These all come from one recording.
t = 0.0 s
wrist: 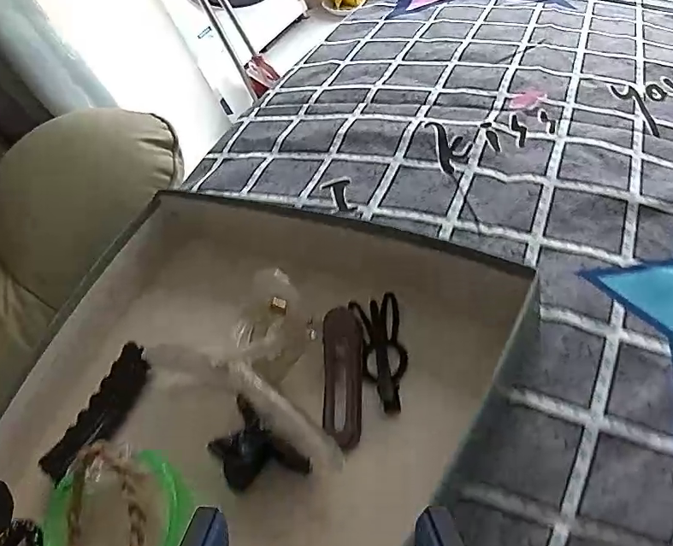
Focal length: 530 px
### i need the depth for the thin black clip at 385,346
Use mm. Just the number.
210

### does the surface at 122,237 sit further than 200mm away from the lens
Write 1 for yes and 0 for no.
1

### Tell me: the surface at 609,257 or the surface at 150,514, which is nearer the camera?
surface at 150,514

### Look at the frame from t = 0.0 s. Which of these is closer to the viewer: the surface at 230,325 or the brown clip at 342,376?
brown clip at 342,376

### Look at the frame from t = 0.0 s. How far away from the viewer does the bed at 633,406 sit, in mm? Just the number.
169

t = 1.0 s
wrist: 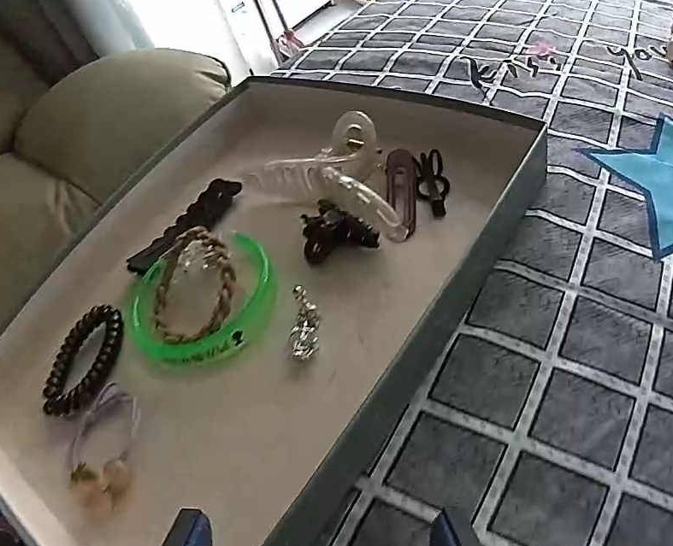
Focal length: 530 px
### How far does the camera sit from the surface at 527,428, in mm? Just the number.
186

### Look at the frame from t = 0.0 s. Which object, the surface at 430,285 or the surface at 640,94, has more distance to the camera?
surface at 640,94

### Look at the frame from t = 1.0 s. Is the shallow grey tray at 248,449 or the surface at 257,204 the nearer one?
shallow grey tray at 248,449

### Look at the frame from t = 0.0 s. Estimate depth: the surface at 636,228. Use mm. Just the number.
219

